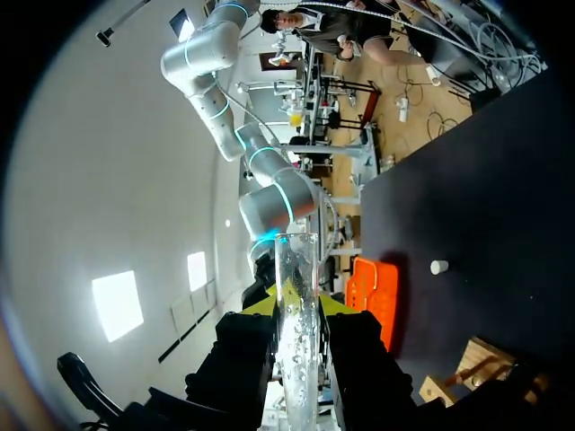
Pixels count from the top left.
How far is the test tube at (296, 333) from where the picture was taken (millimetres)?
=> about 98 millimetres
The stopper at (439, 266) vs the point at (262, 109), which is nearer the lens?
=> the stopper at (439, 266)
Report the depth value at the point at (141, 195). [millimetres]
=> about 1589 millimetres
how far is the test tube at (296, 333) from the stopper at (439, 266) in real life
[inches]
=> about 10.2 inches
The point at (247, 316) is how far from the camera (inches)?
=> about 3.6 inches
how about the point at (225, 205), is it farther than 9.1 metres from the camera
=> no
